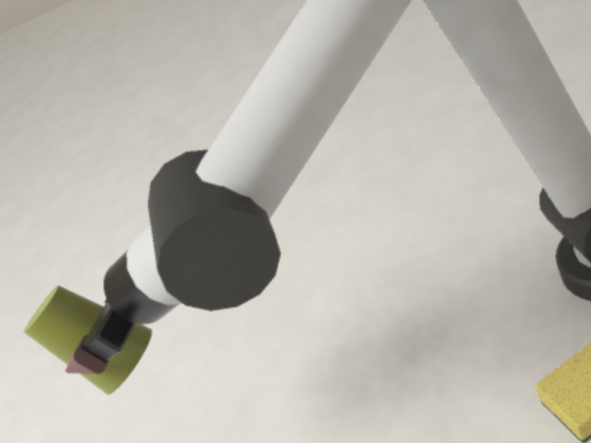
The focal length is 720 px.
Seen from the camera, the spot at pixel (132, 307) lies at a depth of 59 centimeters.
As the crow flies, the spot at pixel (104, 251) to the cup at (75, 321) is 73 centimeters.
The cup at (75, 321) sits 66 centimeters from the camera.
